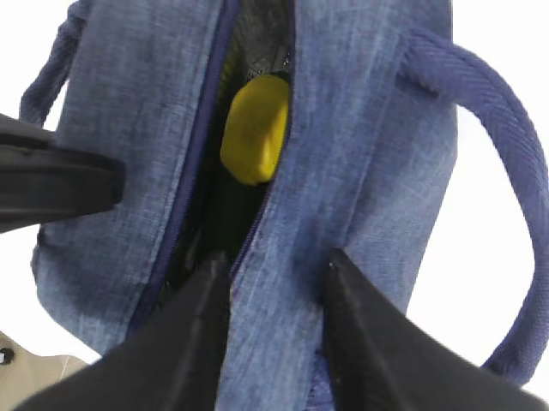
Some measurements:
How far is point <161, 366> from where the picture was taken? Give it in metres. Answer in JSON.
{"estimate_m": 0.067}
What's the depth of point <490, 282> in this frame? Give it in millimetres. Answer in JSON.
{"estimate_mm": 281}
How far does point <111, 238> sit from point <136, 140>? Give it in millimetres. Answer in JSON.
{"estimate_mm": 36}
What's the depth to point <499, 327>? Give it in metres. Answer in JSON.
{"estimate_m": 0.276}
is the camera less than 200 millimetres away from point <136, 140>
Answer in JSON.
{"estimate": true}
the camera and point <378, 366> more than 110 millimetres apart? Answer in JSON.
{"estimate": false}
